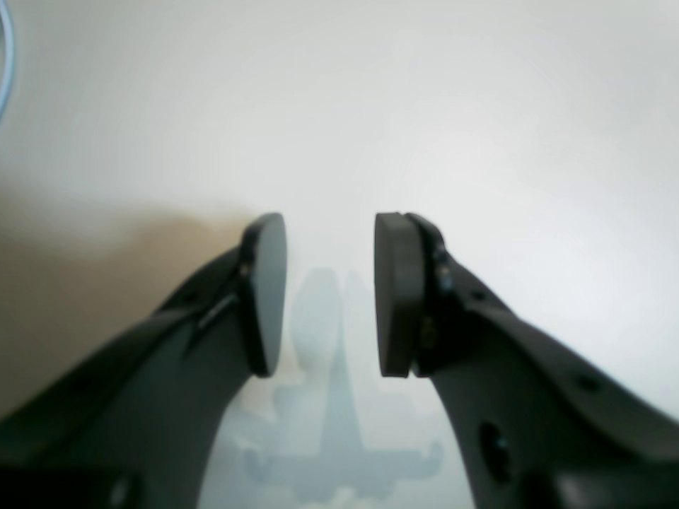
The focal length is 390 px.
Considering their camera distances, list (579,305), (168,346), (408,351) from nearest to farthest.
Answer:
(168,346) < (408,351) < (579,305)

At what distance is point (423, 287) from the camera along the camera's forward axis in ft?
0.28

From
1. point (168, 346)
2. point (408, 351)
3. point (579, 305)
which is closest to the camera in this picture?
point (168, 346)

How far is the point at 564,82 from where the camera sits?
6.63 inches

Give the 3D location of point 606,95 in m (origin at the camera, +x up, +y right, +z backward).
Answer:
(0.070, 0.116, -0.167)

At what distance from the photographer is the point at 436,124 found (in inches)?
6.77

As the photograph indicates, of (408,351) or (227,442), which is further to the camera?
(227,442)

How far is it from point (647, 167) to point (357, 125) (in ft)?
0.42

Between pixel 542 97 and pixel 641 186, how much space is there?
5.7cm

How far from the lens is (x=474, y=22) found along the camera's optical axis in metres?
0.17

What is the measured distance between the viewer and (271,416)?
17.8 centimetres

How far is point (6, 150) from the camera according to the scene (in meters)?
0.19

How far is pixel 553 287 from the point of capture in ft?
0.55

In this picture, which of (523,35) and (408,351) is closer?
(408,351)

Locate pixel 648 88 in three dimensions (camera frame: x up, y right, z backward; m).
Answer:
(0.072, 0.134, -0.166)

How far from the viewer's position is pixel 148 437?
0.06 meters

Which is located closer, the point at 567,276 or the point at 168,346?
the point at 168,346

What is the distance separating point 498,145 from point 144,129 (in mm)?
165

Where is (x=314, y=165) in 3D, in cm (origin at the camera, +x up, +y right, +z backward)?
(4.1, -1.1, -17.6)

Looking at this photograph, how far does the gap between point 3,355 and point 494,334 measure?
235mm

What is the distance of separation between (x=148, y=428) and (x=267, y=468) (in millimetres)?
137

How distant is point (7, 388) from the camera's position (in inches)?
7.48

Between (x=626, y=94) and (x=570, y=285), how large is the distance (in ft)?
0.28
